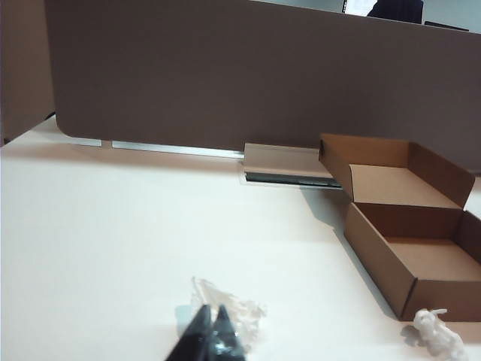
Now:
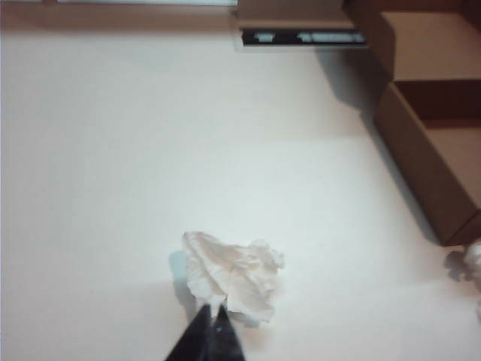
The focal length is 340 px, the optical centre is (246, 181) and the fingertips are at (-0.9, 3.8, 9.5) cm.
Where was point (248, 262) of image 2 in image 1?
[238, 308]
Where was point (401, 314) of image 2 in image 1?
out of view
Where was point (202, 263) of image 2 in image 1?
[203, 301]
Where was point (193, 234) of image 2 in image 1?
[198, 279]
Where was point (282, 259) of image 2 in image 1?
[266, 308]
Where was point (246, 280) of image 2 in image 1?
[236, 320]
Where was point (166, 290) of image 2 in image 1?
[170, 330]
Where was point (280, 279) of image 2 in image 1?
[263, 330]
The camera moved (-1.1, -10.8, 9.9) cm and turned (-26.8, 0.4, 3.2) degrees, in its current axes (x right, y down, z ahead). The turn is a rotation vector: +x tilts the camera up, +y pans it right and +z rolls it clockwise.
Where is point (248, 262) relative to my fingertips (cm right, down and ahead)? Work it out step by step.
Same point in image 1: (238, 308)
Lens distortion: small
Corrected for the turn = (238, 308) rotated by (26.8, -0.4, -3.2) degrees = (238, 144)
Disparity in y = 144 - 262 = -118 px
Pixels from centre = 144 - 181 = -37 px
Depth = (focal length * move down - pixels from centre * move ahead) / disparity = (340 * (-10.8) - (-37) * 9.9) / (-118) = (-3672 - (-366.3)) / (-118) = -3305.7 / (-118) = 28.0 cm
Right of the camera = (x - centre x) * depth / focal length = (248 - 246) * 28.0 / 340 = 0.2 cm
Down from the camera = (y - centre y) * depth / focal length = (262 - 181) * 28.0 / 340 = 6.7 cm
From the fingertips = (right, down, depth) - fingertips = (0.2, 6.7, 28.0) - (-0.9, 3.8, 9.5) = (1.1, 2.9, 18.5) cm
If I closed now, would that point be between the fingertips? no
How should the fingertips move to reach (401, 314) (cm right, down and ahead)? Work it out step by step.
Same point in image 1: out of view, so can't triangulate
Depth by eye ≈ 28.6 cm
Right of the camera ≈ 12.9 cm
Down from the camera ≈ 11.1 cm
From the fingertips = (right, down, depth) - fingertips = (12.9, 11.1, 28.6) - (-0.9, 3.8, 9.5) = (13.8, 7.3, 19.1) cm
If I closed now, would that point be between the fingertips? no
